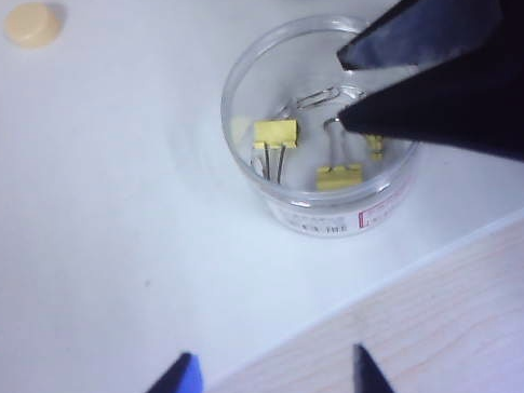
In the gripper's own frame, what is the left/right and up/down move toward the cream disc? Left by 19.2 centimetres, up by 0.3 centimetres.
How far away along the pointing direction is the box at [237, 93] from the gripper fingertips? Around 16.7 centimetres.
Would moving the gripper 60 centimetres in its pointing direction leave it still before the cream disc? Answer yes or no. No.
